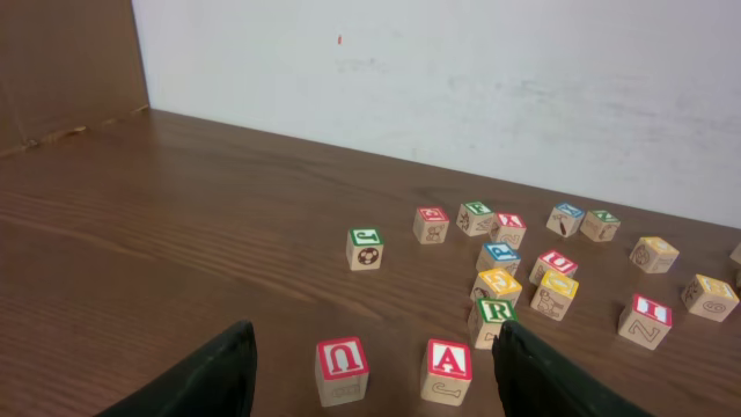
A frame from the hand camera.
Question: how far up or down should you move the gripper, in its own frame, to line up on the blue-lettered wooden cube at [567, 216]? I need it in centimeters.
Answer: The gripper should go 14.3 cm down.

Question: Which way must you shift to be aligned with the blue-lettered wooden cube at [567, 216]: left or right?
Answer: I'd say right.

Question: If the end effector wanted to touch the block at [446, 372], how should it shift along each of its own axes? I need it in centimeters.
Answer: The gripper should go 5.0 cm to the right, 13.8 cm down and 10.8 cm forward.

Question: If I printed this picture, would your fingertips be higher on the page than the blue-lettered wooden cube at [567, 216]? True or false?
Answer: False.

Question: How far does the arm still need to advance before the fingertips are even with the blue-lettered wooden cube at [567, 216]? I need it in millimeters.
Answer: 348 mm in the pointing direction.

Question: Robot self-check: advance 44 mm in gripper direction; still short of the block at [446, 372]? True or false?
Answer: true

